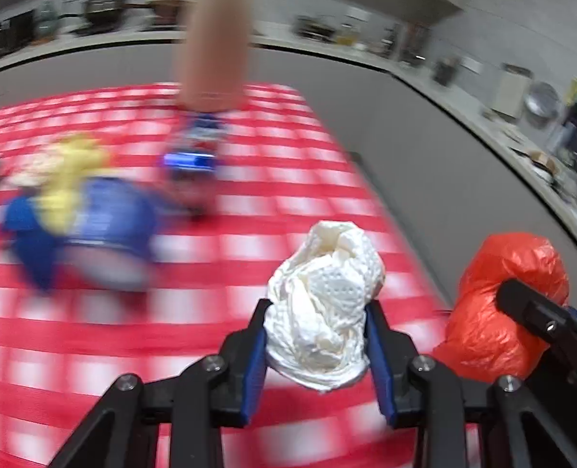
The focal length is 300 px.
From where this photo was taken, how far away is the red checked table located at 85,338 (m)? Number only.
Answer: 0.166
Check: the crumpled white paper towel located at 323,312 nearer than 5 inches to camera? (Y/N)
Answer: Y
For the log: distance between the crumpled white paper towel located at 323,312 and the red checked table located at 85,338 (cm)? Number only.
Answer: 18.1
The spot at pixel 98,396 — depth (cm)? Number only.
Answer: 14.1
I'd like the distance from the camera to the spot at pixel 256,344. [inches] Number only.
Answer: 3.6
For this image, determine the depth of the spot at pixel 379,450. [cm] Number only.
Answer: 15.3
